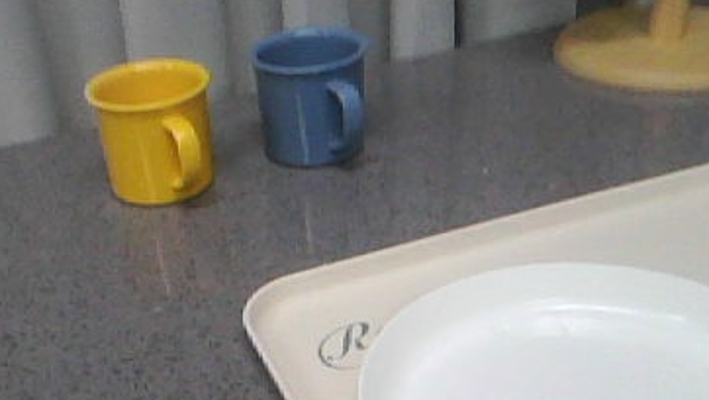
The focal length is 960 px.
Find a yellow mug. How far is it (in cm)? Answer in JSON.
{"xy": [147, 102], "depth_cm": 61.9}
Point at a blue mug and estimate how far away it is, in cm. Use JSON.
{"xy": [308, 69], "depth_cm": 58.8}
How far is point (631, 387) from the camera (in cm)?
40.4
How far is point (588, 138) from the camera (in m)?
0.622
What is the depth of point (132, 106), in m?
0.565
